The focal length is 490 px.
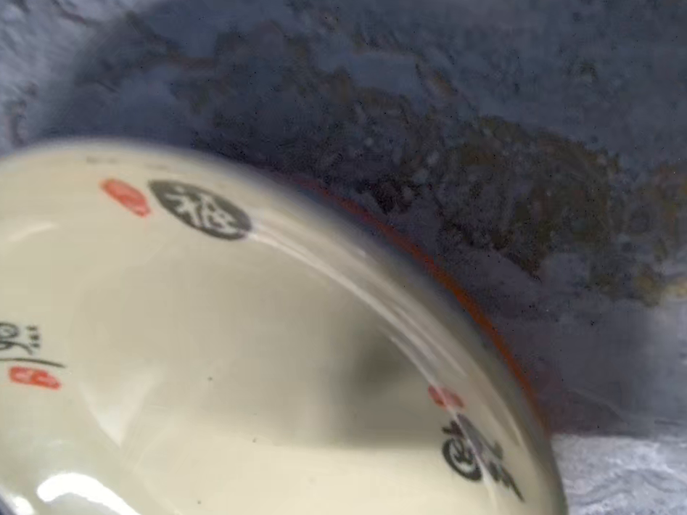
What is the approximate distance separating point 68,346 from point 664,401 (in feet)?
0.46

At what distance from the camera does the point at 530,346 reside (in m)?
0.10

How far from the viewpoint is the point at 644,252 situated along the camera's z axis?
0.291 feet

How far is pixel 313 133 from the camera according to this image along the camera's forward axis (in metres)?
0.11

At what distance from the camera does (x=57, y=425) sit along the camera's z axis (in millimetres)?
143

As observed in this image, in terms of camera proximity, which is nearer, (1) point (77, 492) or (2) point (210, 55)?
(2) point (210, 55)

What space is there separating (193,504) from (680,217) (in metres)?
0.14

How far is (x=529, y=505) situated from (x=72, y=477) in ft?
0.42

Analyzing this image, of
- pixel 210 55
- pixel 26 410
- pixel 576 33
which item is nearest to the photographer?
pixel 576 33

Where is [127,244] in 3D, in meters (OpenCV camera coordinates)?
(-0.044, -0.002, 0.113)

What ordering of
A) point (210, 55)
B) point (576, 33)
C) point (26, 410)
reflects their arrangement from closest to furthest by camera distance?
point (576, 33) < point (210, 55) < point (26, 410)

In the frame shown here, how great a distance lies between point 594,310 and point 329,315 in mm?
57

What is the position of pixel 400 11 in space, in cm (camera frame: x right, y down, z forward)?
(1.1, -4.3, 9.4)

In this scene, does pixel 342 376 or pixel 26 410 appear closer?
pixel 342 376

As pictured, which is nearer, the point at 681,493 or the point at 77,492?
the point at 681,493

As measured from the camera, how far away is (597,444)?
0.11 metres

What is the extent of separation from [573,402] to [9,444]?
147 mm

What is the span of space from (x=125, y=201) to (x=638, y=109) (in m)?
0.10

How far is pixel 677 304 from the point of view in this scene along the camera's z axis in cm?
8.9

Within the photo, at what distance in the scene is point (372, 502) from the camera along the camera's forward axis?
0.402ft

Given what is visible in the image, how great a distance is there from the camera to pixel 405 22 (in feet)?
0.31

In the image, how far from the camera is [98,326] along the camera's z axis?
127 mm

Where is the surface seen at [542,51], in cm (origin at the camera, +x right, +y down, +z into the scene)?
(3.6, -3.5, 8.6)
